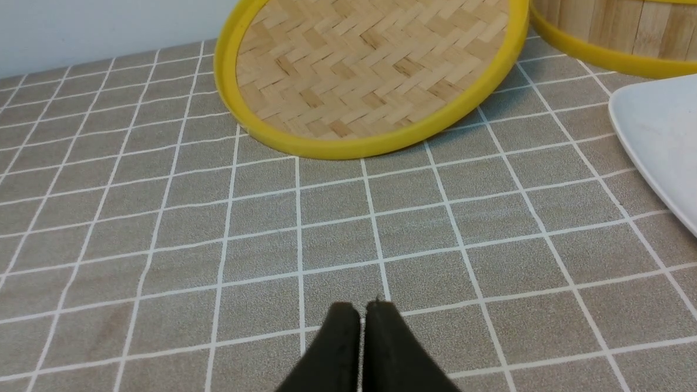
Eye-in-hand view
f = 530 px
Checking: how far is point (689, 299) from my camera right now? Answer in a sentence.
The camera is separated from point (689, 299) by 0.266m.

is point (342, 129) nearer to camera compared to point (677, 158)
Write 1 for yes and 0 for no.
0

Is point (61, 292) nearer than 0.7m to the camera or not? Write 1 for yes and 0 for no.
1

please estimate depth for point (91, 304)
Answer in a sentence.
The depth of point (91, 304) is 0.312m.

Camera distance of point (267, 324)? Answer in a sentence.
From the lens, point (267, 324) is about 0.283m away.

Compute the norm of the vector from point (677, 158) to point (61, 292). Answer in a sentence.
A straight line from point (677, 158) to point (61, 292) would be 0.388m long.

Work out how far point (425, 54) is from the camera's viewpoint. Answer in a sentence.
The camera sees point (425, 54) at a depth of 0.412m.

